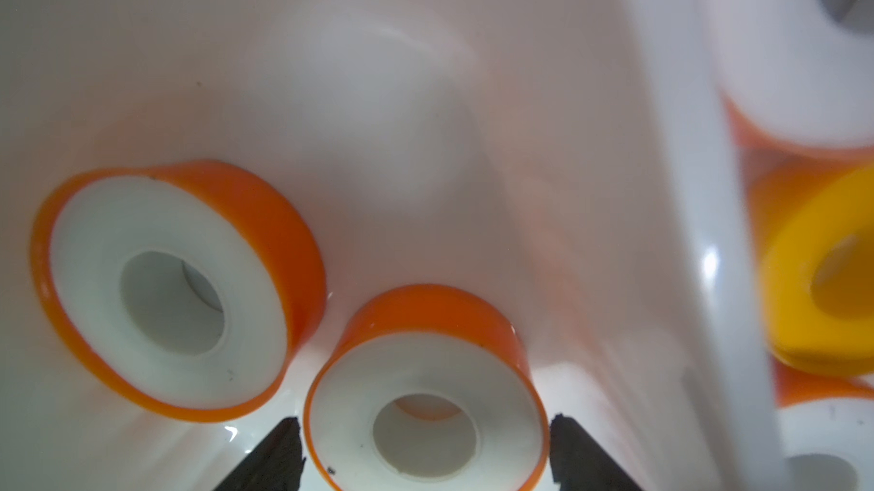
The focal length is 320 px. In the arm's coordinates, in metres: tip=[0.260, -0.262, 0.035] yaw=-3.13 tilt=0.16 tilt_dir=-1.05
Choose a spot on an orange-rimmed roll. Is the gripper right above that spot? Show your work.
Orange-rimmed roll: pixel (179, 272)
Where the gripper would land: (436, 433)
Gap right in the image ≈ -0.084 m
Gap up in the image ≈ 0.040 m
Image right, in the arm's axes = (cos(yaw), sin(yaw)) = (cos(-3.13), sin(-3.13)) = (-1.000, -0.012)
Image up, in the arm's axes = (-sin(yaw), cos(yaw)) = (0.012, -1.000)
Move = gap right × image right + gap up × image up = -0.084 × (-1.000, -0.012) + 0.040 × (0.012, -1.000) = (0.084, -0.039) m
Goal = tip + move = (0.260, -0.262) + (0.084, -0.039) = (0.344, -0.301) m
Length of the move = √(0.084² + (-0.039)²) = 0.093 m
Lined up (within 0.02 m)? 0.093 ≥ 0.02, so no
